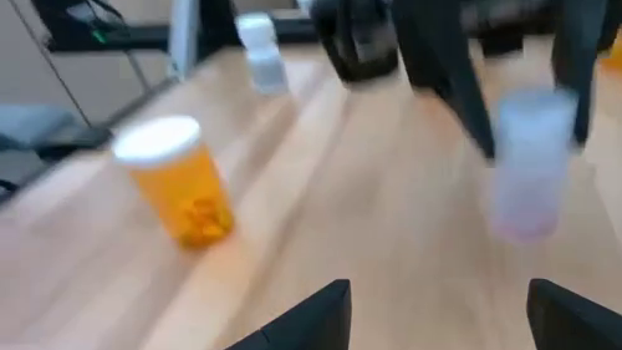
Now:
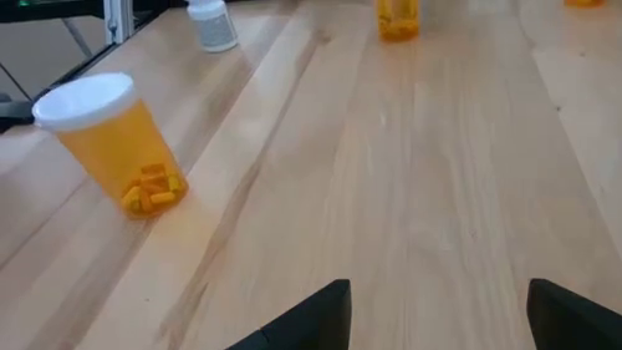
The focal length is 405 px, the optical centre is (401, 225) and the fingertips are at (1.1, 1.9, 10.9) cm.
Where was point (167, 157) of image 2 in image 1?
[219, 195]
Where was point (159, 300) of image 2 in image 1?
[204, 330]
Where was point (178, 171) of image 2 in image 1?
[227, 207]
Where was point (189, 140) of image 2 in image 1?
[237, 177]
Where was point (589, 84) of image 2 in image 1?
out of view
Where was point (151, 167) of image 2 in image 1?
[202, 201]
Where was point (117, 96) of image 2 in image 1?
[185, 139]
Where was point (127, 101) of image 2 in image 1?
[193, 144]
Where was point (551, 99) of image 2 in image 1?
[587, 161]
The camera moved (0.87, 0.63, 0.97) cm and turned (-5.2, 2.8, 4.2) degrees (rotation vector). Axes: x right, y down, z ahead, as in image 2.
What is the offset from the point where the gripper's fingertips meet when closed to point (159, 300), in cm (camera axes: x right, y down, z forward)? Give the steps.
In image 1: (204, 330)
Lens distortion: small
Without the rotation = (204, 330) rotated by (5.2, -2.8, -4.2) degrees = (190, 308)
Shift in x = 190 − 159 = 31 px
Pixels from centre = 190 − 401 = -211 px
Depth = (focal length × move right − pixels from centre × move ahead) / shift = (405 × 0.87 − (-211) × 0.97) / 31 = (352.35 − (-204.67)) / 31 = 557.02 / 31 = 18.0 cm
Right of the camera = (x − centre x) × depth / focal length = (159 − 401) × 18.0 / 405 = -10.8 cm
Down from the camera = (y − centre y) × depth / focal length = (300 − 225) × 18.0 / 405 = 3.3 cm
Offset = (right, down, depth) − fingertips = (-10.8, 3.3, 18.0) − (1.1, 1.9, 10.9) = (-11.9, 1.4, 7.1) cm
Between the fingers? no
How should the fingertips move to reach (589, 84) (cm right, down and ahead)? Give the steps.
In image 1: out of view, so can't triangulate
Depth by eye ≈ 28.3 cm
Right of the camera ≈ 13.2 cm
Down from the camera ≈ -10.0 cm
Offset = (right, down, depth) − fingertips = (13.2, -10.0, 28.3) − (1.1, 1.9, 10.9) = (12.1, -11.9, 17.4) cm
Between the fingers? no
